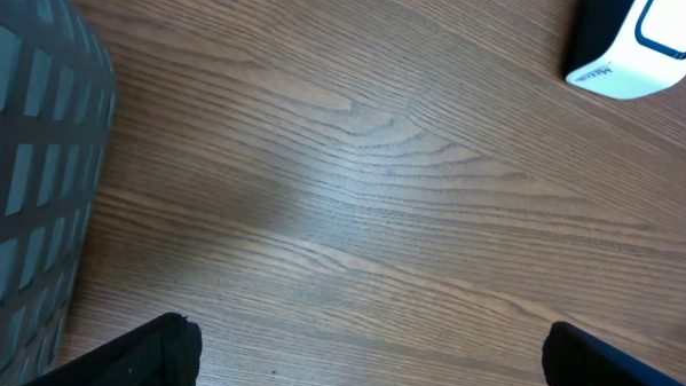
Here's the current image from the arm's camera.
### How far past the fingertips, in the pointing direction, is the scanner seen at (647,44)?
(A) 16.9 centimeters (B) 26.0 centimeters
B

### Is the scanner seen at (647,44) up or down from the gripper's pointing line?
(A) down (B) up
B

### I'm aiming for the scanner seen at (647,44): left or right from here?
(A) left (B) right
B

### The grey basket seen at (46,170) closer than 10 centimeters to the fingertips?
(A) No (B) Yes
A

